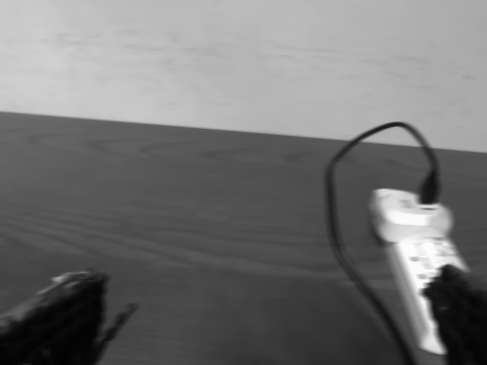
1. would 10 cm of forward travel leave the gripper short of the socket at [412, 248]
Yes
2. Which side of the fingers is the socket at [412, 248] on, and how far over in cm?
To be in line with the socket at [412, 248], the fingertips should slide 14.8 cm to the right.
